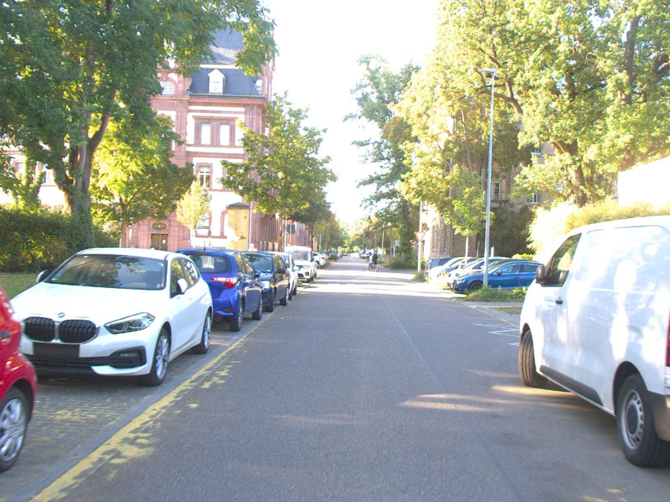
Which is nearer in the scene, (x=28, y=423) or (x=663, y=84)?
(x=28, y=423)

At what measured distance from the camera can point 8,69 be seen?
1397 centimetres

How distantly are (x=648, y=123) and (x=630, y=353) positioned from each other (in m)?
39.9

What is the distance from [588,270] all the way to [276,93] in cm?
2849

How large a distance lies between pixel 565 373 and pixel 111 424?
4.41 meters

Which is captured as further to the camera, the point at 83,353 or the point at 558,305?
the point at 558,305

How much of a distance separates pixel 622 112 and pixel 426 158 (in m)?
12.0

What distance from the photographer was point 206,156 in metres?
70.3

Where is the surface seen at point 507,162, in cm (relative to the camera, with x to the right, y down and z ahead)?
(1588, -783, 6650)

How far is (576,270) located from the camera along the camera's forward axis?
730 cm

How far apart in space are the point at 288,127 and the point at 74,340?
24.2 metres

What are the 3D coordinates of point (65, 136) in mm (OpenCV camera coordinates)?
(-5111, -2066, 13793)

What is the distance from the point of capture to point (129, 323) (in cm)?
767

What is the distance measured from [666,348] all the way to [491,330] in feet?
34.4

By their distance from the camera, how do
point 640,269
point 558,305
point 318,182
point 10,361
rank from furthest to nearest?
point 318,182 > point 558,305 > point 640,269 > point 10,361

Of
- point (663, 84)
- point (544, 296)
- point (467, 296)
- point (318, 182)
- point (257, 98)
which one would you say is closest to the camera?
point (544, 296)

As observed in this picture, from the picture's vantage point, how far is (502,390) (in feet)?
27.8

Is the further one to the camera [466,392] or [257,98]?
[257,98]

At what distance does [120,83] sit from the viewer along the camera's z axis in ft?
52.9

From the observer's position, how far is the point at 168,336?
27.2ft

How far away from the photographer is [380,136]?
217 feet

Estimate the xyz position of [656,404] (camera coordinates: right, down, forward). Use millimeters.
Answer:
(2376, 1082, 5326)

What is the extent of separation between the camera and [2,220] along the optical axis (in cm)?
2965
